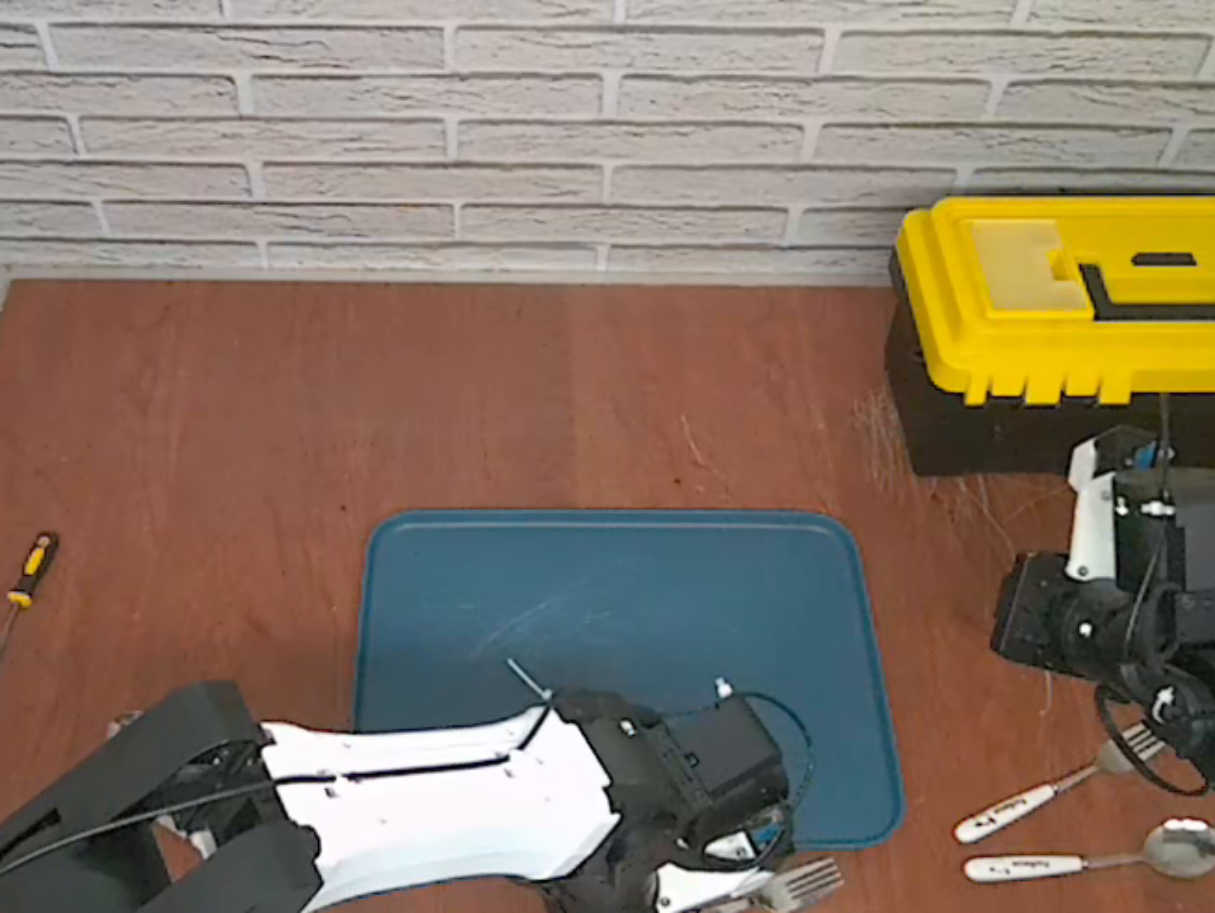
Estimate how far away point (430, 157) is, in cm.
116.5
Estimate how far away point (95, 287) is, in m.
1.233
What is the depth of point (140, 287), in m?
1.237
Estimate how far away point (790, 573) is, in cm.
105.5
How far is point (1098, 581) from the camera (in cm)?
77.5
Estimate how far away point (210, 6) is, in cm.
105.1
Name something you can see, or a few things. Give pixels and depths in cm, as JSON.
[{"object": "yellow black toolbox", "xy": [1024, 331], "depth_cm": 97.2}, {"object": "white handled fork", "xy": [972, 828], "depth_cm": 90.2}, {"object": "yellow black handled file", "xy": [36, 564], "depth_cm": 103.1}]
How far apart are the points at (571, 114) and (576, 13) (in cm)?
9.8
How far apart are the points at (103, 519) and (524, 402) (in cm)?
35.6
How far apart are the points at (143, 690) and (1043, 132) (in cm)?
85.9
